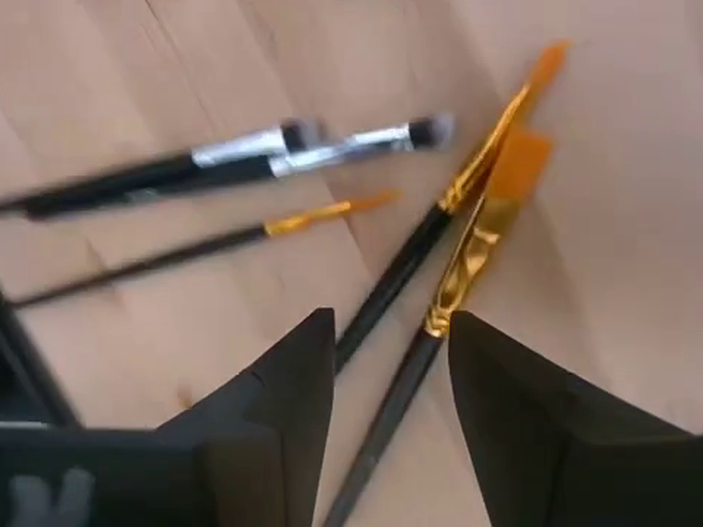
Operator: Could you estimate how far the point at (677, 344) is from the camera?
Options: 41.9 cm | 78.5 cm | 12.0 cm | 22.4 cm
Robot: 12.0 cm
Operator: is the point at (252, 195) further away than 29 cm from cam
Options: No | Yes
Robot: No
Operator: From where the camera is, is the point at (684, 325) the more distant one compared to the point at (46, 41)?
Options: No | Yes
Robot: No
Operator: Checking: how far is the point at (252, 195) from the point at (303, 37)?
Options: 4.8 cm | 11.0 cm | 3.2 cm | 7.3 cm
Robot: 4.8 cm
Operator: The point at (303, 37) — depth?
Options: 20.3 cm | 31.9 cm | 12.9 cm
Robot: 12.9 cm
Operator: Give the depth of the point at (258, 246) relative to the camera.
Options: 27.6 cm | 50.1 cm | 15.2 cm | 8.4 cm
Robot: 15.2 cm
Operator: Please report the distance between the lens and the point at (90, 40).
Options: 15.1 cm | 8.0 cm
Robot: 15.1 cm
Operator: How far apart are the point at (46, 41) and the point at (90, 40) in real space, point to point? Use cm.
Robot: 1.9 cm.
